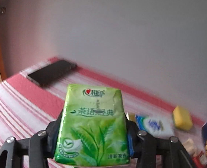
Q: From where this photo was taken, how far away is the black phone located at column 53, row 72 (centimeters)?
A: That's 29.2 centimeters.
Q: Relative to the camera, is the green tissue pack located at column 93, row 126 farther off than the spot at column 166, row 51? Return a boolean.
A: false
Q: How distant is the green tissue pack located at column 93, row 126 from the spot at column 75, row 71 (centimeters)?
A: I'd say 28.7 centimeters.
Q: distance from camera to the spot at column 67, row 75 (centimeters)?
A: I'd say 31.1 centimeters.
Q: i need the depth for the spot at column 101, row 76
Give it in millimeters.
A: It's 358 millimeters away.
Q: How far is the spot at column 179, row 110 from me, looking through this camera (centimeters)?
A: Maybe 25.3 centimeters.
